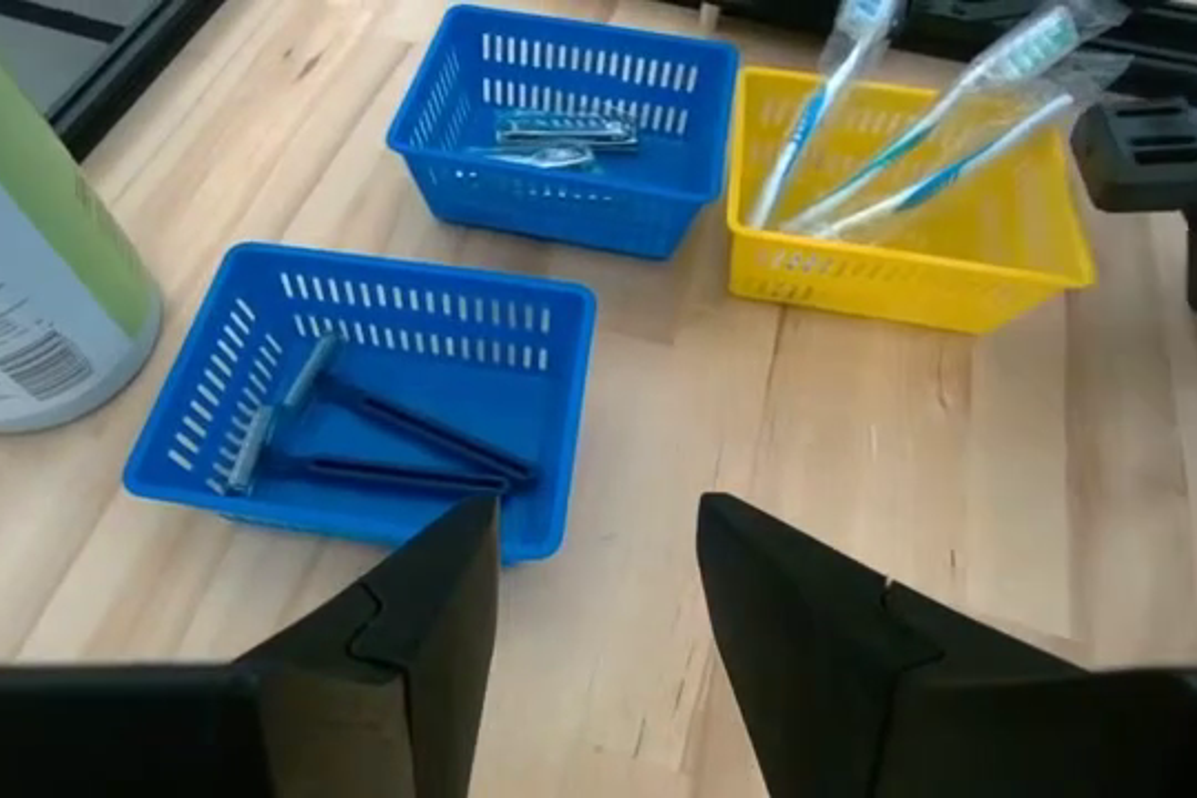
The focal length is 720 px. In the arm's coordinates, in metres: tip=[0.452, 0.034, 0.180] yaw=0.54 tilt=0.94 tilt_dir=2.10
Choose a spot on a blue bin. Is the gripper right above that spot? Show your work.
Blue bin: pixel (510, 58)
Spot straight below the gripper: (557, 735)
Gap right in the picture ≈ -0.023 m
Gap up in the picture ≈ 0.327 m
Picture right, in the arm's axes = (cos(yaw), sin(yaw)) = (cos(0.54), sin(0.54)) = (0.858, 0.514)
Picture up, in the arm's axes = (-sin(yaw), cos(yaw)) = (-0.514, 0.858)
Move = gap right × picture right + gap up × picture up = -0.023 × (0.858, 0.514) + 0.327 × (-0.514, 0.858) = (-0.188, 0.269) m
New position = tip + move = (0.452, 0.034) + (-0.188, 0.269) = (0.264, 0.303) m
Length of the move = √((-0.188)² + 0.269²) = 0.328 m
Lined up (within 0.02 m)? 0.328 ≥ 0.02, so no
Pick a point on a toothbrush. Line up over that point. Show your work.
Toothbrush: pixel (1036, 45)
Spot straight below the gripper: (557, 735)
Gap right in the picture ≈ 0.199 m
Gap up in the picture ≈ 0.247 m
Picture right, in the arm's axes = (cos(yaw), sin(yaw)) = (cos(0.54), sin(0.54)) = (0.858, 0.514)
Picture up, in the arm's axes = (-sin(yaw), cos(yaw)) = (-0.514, 0.858)
Move = gap right × picture right + gap up × picture up = 0.199 × (0.858, 0.514) + 0.247 × (-0.514, 0.858) = (0.044, 0.314) m
New position = tip + move = (0.452, 0.034) + (0.044, 0.314) = (0.496, 0.348) m
Length of the move = √(0.044² + 0.314²) = 0.317 m
Already lined up (within 0.02 m)? 0.317 ≥ 0.02, so no
